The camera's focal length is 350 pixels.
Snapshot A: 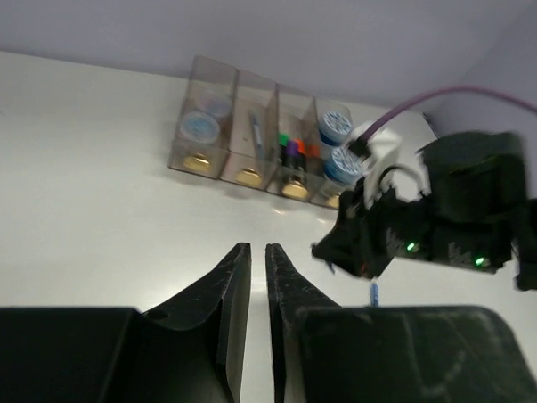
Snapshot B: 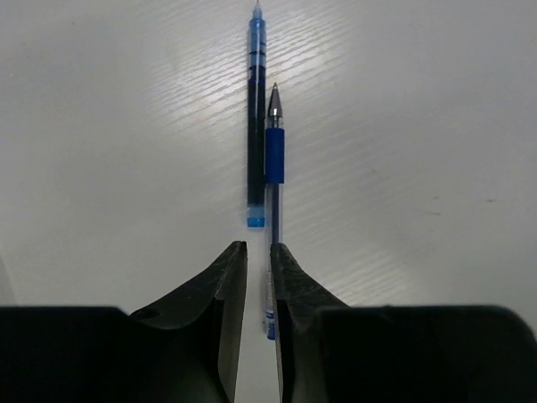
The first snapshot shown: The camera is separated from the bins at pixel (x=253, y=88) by 67.7 cm.
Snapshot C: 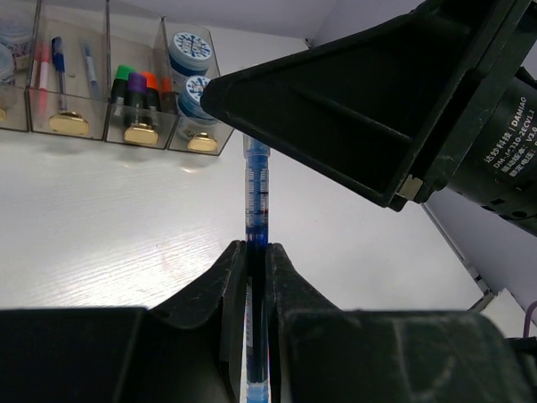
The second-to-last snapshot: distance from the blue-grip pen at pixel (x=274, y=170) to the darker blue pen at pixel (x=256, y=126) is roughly 2.5 cm
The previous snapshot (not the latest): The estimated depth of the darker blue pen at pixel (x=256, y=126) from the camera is 18.5 cm.
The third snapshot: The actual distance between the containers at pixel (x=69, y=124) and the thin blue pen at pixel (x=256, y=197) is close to 34.3 cm.
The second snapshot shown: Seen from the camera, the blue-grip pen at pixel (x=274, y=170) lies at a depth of 18.5 cm.
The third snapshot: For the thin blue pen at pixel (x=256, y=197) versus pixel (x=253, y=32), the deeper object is pixel (x=253, y=32).
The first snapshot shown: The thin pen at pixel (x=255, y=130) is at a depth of 64.4 cm.
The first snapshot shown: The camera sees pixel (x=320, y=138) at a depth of 63.8 cm.
